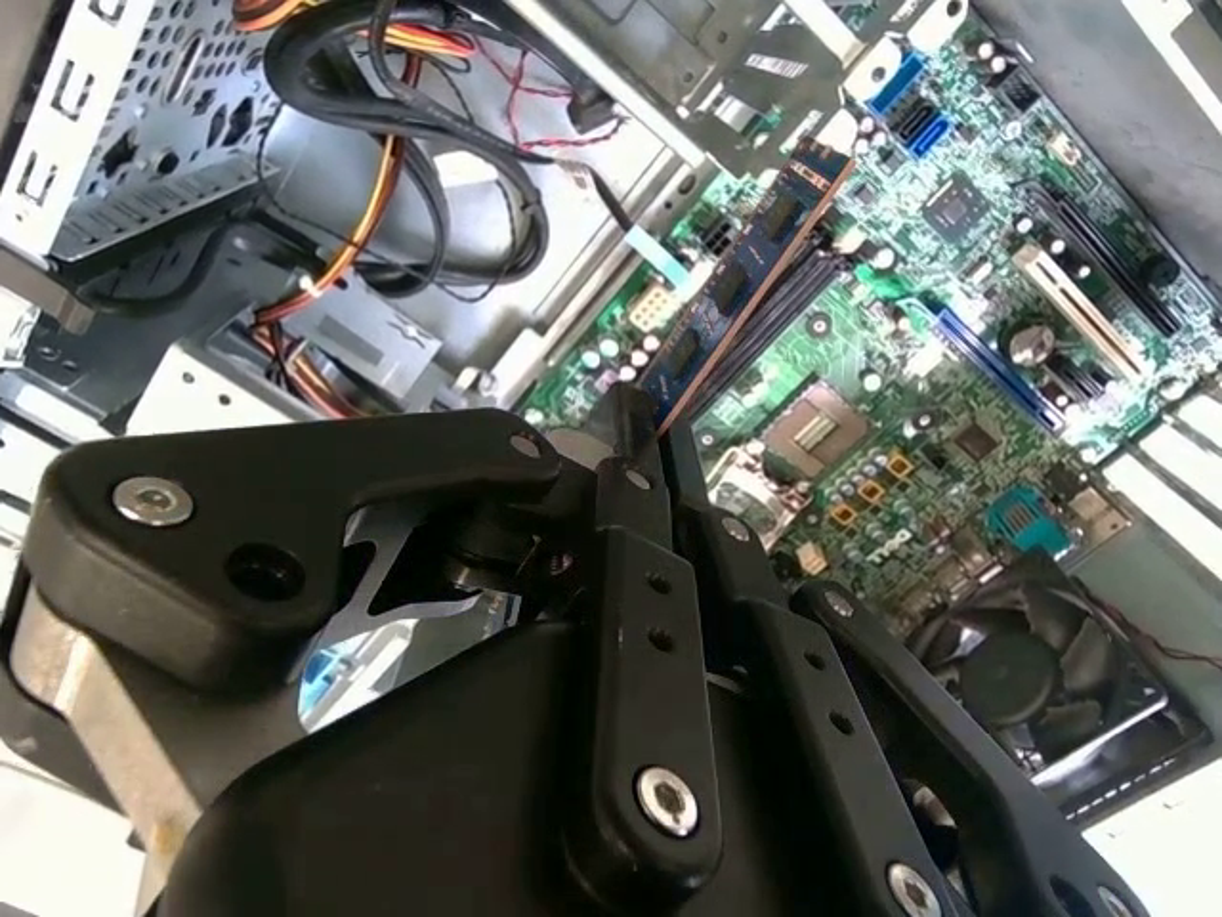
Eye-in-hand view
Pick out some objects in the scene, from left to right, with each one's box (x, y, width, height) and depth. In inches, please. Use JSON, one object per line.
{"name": "black cable bundle", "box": [265, 0, 287, 298], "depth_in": 8.1}
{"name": "green motherboard", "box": [521, 19, 701, 611], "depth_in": 13.4}
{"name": "black cable bundle", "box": [689, 246, 159, 172], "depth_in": 12.8}
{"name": "black cooling fan", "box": [911, 550, 258, 235], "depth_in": 12.3}

